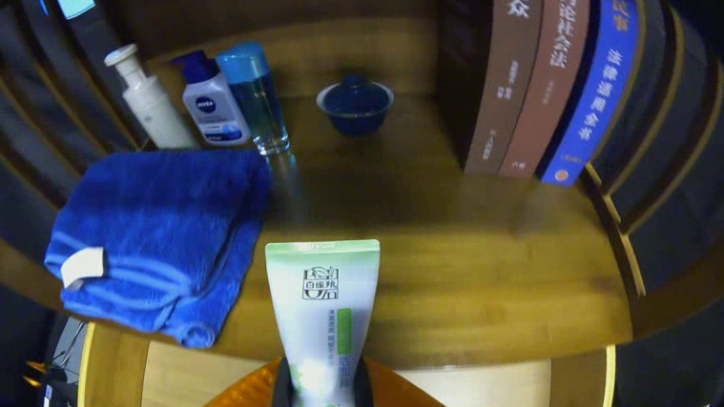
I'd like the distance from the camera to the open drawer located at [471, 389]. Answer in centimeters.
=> 27.6cm
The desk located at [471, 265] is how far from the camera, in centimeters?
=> 22.6cm
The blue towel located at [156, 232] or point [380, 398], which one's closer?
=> point [380, 398]
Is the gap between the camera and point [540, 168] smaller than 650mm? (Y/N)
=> Y
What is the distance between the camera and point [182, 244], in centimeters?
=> 17.9cm
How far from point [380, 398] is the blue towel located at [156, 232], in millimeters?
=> 189mm
